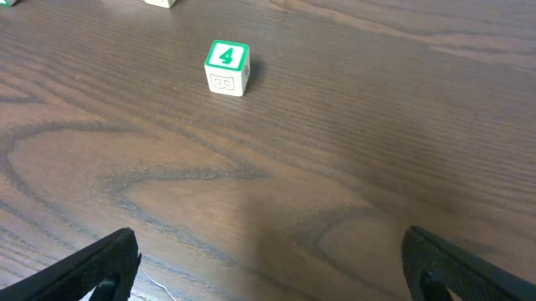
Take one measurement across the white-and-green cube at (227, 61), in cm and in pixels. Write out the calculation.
Physical size ≈ 4.1 cm
Edges: (222, 92), (232, 41)
Apparent size = √((232 - 222)² + (92 - 41)²) = 52 px
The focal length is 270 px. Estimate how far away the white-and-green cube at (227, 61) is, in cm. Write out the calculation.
Distance = focal length × physical size / apparent size = 270 × 4.1 / 52 = 21.3 cm
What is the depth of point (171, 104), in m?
0.225
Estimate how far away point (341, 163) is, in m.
0.206
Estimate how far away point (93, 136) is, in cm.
20.9
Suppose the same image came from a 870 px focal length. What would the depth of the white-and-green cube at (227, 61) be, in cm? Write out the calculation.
Distance = focal length × physical size / apparent size = 870 × 4.1 / 52 = 68.6 cm
